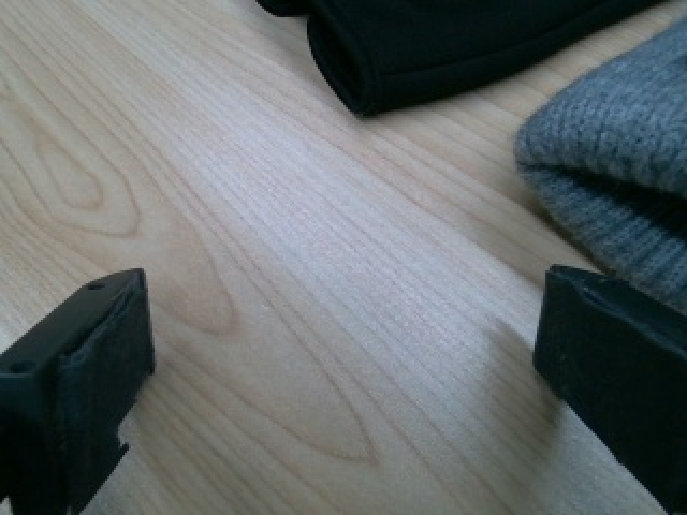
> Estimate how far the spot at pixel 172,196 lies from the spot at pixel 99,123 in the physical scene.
In the real scene, the spot at pixel 99,123 and the spot at pixel 172,196 are separated by 3.6 cm, point to point.
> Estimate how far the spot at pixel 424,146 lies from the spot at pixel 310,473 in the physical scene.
In the real scene, the spot at pixel 310,473 and the spot at pixel 424,146 are separated by 8.9 cm, point to point.
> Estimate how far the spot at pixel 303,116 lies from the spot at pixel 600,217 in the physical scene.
In the real scene, the spot at pixel 600,217 and the spot at pixel 303,116 are separated by 8.0 cm, point to point.
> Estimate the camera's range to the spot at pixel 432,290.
The spot at pixel 432,290 appears at a camera distance of 11.2 cm.
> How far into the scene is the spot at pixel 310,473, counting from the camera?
From the lens, the spot at pixel 310,473 is about 9.0 cm away.
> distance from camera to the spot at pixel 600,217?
The spot at pixel 600,217 appears at a camera distance of 11.1 cm.
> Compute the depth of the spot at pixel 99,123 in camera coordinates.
The distance between the camera and the spot at pixel 99,123 comes out to 12.8 cm.
